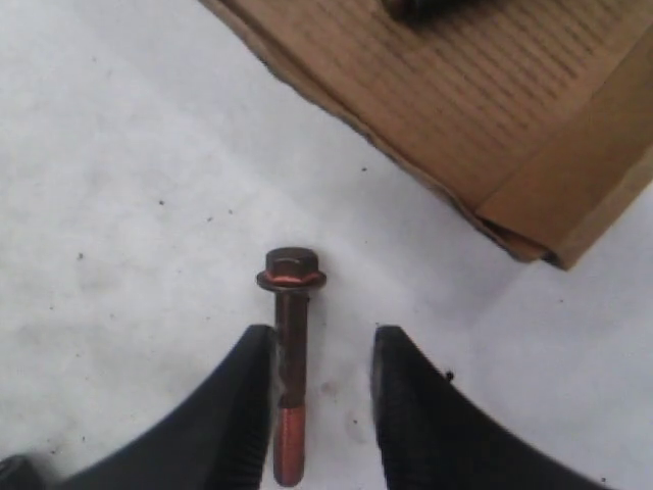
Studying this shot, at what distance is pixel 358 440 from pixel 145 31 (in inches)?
5.64

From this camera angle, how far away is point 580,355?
166mm

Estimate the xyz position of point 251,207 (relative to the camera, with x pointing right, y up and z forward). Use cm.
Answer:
(-2.4, 0.5, 15.5)

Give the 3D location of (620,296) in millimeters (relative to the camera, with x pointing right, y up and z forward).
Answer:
(95, -24, 165)

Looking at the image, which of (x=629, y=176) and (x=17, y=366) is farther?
(x=17, y=366)

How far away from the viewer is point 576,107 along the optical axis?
15.0 centimetres

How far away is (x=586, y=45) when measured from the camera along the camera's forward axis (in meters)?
0.152

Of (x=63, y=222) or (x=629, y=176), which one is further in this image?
(x=63, y=222)

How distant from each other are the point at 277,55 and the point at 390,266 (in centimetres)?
7.3

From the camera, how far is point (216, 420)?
7.6cm

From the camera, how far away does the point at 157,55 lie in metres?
0.148

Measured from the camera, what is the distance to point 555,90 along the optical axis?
0.153 meters

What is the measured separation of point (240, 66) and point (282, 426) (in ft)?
0.362

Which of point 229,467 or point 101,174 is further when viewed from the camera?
point 101,174

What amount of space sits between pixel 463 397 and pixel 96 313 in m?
0.117

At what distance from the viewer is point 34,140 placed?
0.149m

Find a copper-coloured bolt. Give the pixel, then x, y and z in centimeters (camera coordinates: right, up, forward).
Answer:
(291, 348), at (-1.1, -3.8, 15.2)

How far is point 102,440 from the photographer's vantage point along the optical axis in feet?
0.527
